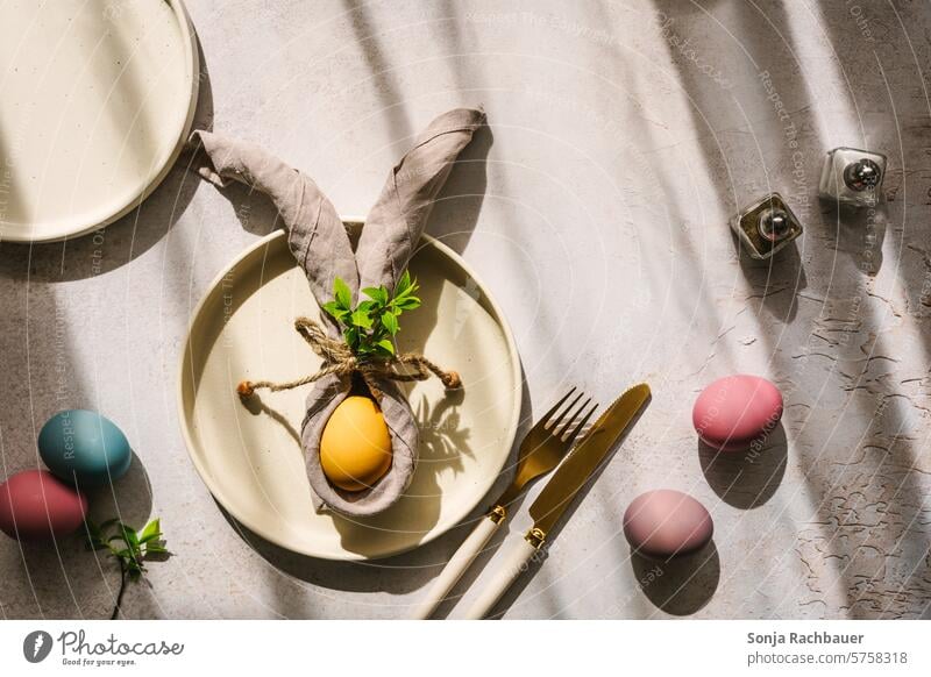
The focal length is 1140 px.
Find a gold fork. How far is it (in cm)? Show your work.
Position in the image: (528, 469)
Endpoints: (417, 618), (582, 394)
Span in pixels = √((582 - 417)² + (618 - 394)²) = 278 px
Actual span ≈ 17.8 cm
Distance from the camera = focal length × actual span / span in pixels = 1140 × 17.8 / 278 = 73.0 cm
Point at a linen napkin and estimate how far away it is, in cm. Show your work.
Position in the image: (355, 269)
Endpoints: (310, 178), (365, 513)
Span in pixels = √((365 - 310)² + (513 - 178)²) = 339 px
Actual span ≈ 21.2 cm
Distance from the camera = focal length × actual span / span in pixels = 1140 × 21.2 / 339 = 71.3 cm
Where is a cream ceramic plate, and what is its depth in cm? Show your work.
Position in the image: (272, 432)
Endpoints: (182, 394), (519, 413)
Span in pixels = √((519 - 182)² + (413 - 394)²) = 338 px
Actual span ≈ 21.7 cm
Distance from the camera = focal length × actual span / span in pixels = 1140 × 21.7 / 338 = 73.2 cm
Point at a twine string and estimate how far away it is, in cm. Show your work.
Position in the image: (353, 364)
Endpoints: (243, 380), (457, 373)
Span in pixels = √((457 - 243)² + (380 - 373)²) = 214 px
Actual span ≈ 13.2 cm
Distance from the camera = focal length × actual span / span in pixels = 1140 × 13.2 / 214 = 70.3 cm
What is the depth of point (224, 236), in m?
0.747
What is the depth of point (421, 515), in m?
0.730
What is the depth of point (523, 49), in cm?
74.7
